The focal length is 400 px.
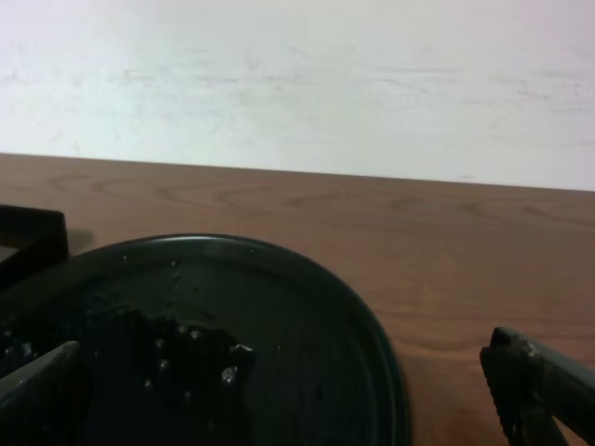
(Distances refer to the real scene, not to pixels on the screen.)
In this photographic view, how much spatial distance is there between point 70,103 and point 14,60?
0.363 ft

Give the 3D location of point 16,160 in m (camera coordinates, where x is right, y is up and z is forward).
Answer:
(-0.504, 0.113, 0.691)

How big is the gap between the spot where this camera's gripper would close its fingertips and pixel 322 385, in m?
0.21

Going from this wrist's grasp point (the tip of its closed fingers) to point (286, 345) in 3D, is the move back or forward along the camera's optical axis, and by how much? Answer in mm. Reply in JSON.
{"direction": "forward", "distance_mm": 224}

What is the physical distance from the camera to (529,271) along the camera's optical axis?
40.9 cm

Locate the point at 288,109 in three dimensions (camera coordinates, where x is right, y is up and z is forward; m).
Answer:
(-0.014, 0.165, 0.583)

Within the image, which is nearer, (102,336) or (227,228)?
(102,336)

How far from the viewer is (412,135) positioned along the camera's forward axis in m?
0.57

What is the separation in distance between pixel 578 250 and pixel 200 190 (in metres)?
0.47

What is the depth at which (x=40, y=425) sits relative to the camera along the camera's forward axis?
0.253ft

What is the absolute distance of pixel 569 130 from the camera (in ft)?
1.75

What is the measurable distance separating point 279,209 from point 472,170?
28.2 centimetres

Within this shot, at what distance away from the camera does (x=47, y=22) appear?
23.23 inches

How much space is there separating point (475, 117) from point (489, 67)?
63 mm

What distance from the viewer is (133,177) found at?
24.35 inches

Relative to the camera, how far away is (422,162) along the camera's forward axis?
58.6 cm

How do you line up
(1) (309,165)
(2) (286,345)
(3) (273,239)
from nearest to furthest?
(2) (286,345) < (3) (273,239) < (1) (309,165)

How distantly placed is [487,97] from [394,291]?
0.31 m

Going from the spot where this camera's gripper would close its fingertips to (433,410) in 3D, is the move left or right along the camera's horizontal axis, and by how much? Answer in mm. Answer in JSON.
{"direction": "right", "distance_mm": 96}

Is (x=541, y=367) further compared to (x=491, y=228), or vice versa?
(x=491, y=228)

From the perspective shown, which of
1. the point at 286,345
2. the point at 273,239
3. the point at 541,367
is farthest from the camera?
the point at 273,239

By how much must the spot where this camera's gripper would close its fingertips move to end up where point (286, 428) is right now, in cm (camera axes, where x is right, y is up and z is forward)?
(-0.2, -9.8, 16.3)

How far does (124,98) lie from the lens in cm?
62.7

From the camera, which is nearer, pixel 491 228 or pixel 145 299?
pixel 145 299

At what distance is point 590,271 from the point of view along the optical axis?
1.343 feet

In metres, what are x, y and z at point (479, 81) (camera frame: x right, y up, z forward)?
(0.230, 0.180, 0.519)

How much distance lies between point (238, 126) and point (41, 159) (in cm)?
38.0
